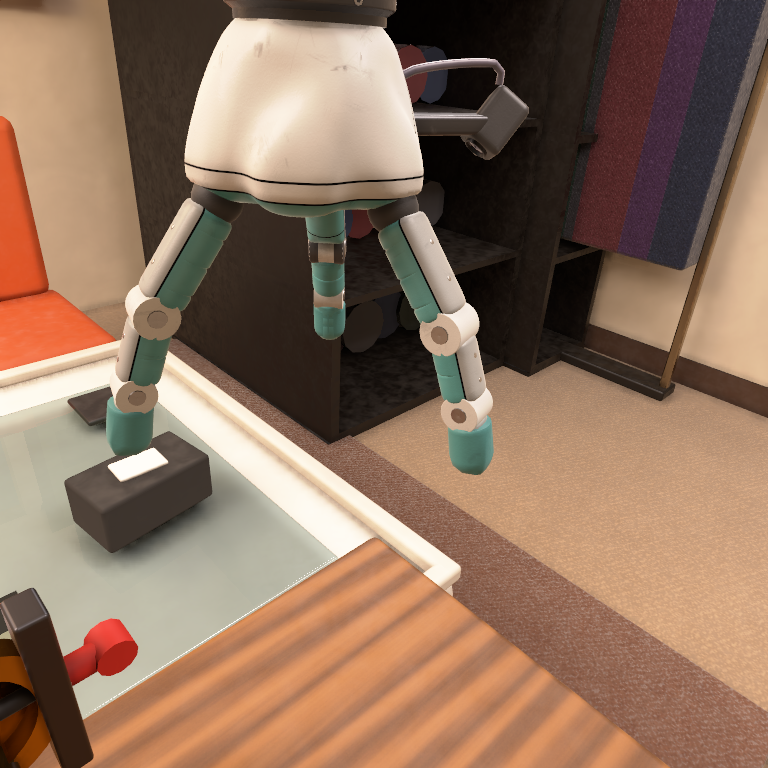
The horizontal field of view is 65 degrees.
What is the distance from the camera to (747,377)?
271.7 centimetres

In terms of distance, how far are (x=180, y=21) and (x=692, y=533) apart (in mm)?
2508

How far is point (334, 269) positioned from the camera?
12.78 inches

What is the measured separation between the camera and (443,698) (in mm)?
591

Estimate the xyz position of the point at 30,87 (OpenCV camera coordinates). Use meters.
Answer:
(-1.607, -1.348, 2.760)

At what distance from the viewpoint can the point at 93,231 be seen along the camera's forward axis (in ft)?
10.471

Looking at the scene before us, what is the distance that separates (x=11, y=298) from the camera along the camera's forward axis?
2.088 m

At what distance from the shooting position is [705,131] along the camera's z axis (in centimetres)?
222.3

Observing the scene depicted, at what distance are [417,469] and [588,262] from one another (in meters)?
1.506

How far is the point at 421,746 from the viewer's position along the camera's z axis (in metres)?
0.550

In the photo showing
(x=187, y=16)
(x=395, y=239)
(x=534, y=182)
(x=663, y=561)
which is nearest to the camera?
(x=395, y=239)

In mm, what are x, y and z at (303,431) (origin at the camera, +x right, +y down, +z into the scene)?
(-315, 186, 2375)

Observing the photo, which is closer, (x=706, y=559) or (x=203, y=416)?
(x=203, y=416)

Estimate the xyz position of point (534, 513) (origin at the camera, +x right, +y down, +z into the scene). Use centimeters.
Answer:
(50.8, 43.7, 205.0)

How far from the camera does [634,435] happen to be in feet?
8.235

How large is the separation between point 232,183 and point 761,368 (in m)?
2.991

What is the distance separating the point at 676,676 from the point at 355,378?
165.4 centimetres

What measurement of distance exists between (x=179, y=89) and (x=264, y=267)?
30.23 inches

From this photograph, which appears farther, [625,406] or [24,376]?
[625,406]

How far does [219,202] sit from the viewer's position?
0.220m

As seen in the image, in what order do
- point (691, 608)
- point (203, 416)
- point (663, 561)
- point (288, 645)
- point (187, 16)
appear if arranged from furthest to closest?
point (187, 16) > point (663, 561) > point (691, 608) > point (203, 416) > point (288, 645)

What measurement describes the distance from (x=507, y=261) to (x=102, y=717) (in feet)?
8.176
